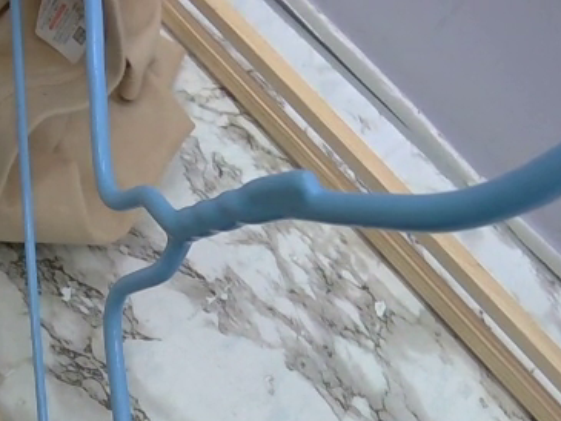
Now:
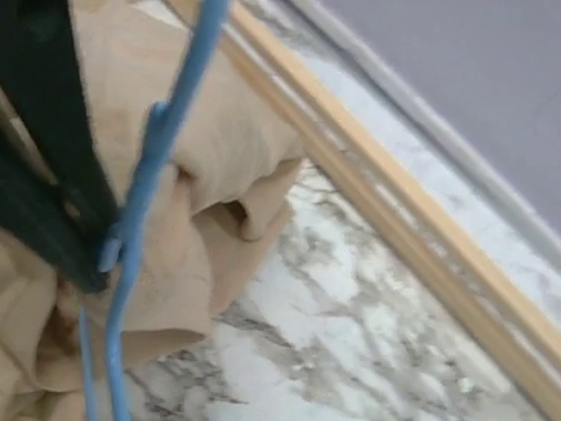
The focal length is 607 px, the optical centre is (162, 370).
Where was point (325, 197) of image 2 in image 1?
[231, 120]
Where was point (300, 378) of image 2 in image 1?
[214, 311]
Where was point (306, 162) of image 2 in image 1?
[210, 82]
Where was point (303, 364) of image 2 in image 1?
[217, 296]
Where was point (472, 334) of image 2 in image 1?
[384, 257]
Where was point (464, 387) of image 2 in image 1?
[379, 311]
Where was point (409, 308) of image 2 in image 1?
[322, 233]
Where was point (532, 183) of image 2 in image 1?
[436, 103]
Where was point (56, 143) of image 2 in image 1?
moved
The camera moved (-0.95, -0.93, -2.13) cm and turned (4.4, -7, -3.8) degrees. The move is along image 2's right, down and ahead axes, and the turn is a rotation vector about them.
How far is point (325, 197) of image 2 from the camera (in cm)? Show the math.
Same point in image 1: (231, 120)
Lens distortion: small
With the camera's turn undone = (231, 120) rotated by (-4.4, 7, 3.8) degrees = (319, 175)
Shift in y = 175 - 197 = -22 px
Pixels from centre = 175 - 370 = -195 px
Depth = (focal length * move down - pixels from centre * move ahead) / shift = (607 * (-0.93) - (-195) * (-2.13)) / (-22) = (-564.51 - 415.35) / (-22) = -979.86 / (-22) = 44.5 cm
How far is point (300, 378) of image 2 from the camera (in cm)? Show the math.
Same point in image 1: (214, 311)
Lens distortion: small
With the camera's turn undone = (214, 311) rotated by (-4.4, 7, 3.8) degrees = (292, 363)
Shift in y = 363 - 378 = -15 px
Pixels from centre = 363 - 370 = -7 px
Depth = (focal length * move down - pixels from centre * move ahead) / shift = (607 * (-0.93) - (-7) * (-2.13)) / (-15) = (-564.51 - 14.91) / (-15) = -579.42 / (-15) = 38.6 cm
